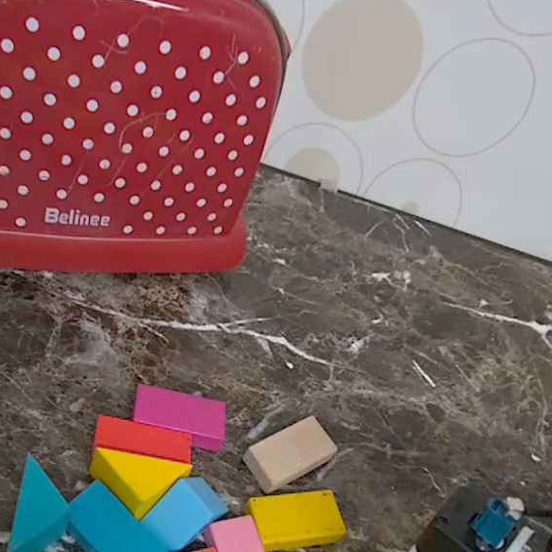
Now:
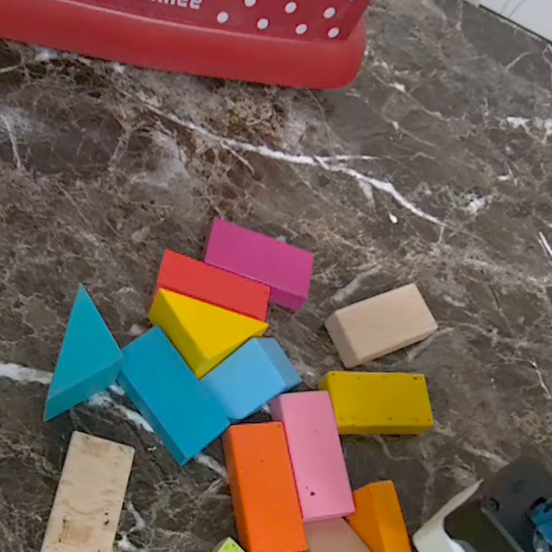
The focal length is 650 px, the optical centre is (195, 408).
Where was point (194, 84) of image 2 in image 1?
[111, 279]
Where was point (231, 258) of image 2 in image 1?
[156, 414]
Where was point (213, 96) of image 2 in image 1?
[128, 286]
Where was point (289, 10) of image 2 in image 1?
[179, 218]
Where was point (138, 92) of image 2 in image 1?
[66, 291]
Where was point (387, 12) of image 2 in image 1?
[263, 205]
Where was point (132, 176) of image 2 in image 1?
[66, 359]
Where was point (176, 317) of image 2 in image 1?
[113, 469]
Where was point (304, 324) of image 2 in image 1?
[225, 462]
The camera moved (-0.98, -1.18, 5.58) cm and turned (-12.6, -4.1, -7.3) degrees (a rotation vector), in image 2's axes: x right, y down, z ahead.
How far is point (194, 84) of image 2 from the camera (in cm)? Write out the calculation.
Same point in image 1: (111, 279)
Lens distortion: small, but non-square pixels can throw off triangulation
Estimated depth ~ 40.0 cm
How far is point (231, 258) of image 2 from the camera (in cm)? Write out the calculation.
Same point in image 1: (156, 414)
Lens distortion: small, but non-square pixels can throw off triangulation
Estimated depth ~ 34.9 cm
